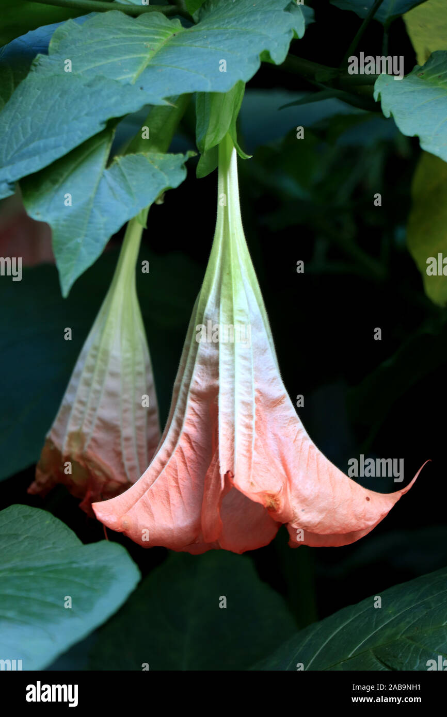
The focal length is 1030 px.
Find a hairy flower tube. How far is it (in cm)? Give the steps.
Position in the image: (236, 428)
Endpoints: (222, 141), (250, 549)
Span in the image = sqrt((250 - 222)^2 + (549 - 141)^2) = 409 px
Actual span ≈ 20.9 cm
Depth = focal length * actual span / span in the image = 1030 * 20.9 / 409 = 52.6 cm
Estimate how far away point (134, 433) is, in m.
0.616
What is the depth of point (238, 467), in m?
0.505
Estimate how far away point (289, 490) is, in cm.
51.0
